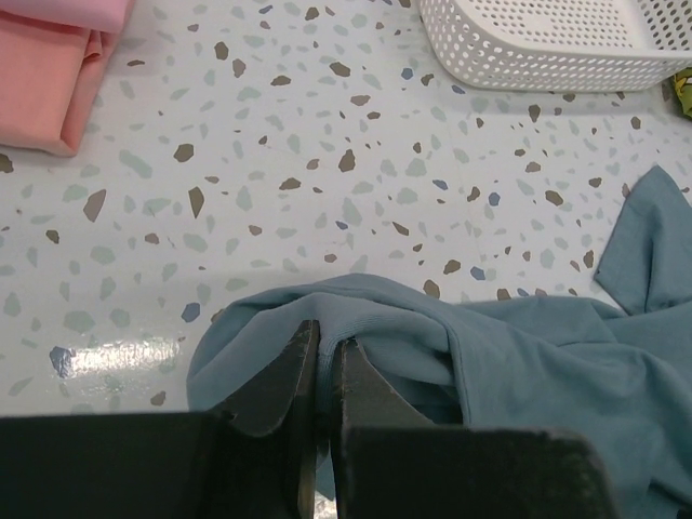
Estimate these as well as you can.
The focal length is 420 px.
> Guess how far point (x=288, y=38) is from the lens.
approximately 0.409 m
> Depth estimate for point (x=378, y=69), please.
approximately 0.424 m
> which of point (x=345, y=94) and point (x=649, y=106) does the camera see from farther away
point (x=649, y=106)
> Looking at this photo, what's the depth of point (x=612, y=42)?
approximately 0.518 m
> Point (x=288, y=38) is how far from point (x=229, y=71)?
approximately 0.072 m
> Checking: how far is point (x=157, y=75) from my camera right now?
approximately 0.364 m
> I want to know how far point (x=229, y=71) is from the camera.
approximately 0.383 m
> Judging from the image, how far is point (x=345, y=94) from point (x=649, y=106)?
approximately 0.383 m
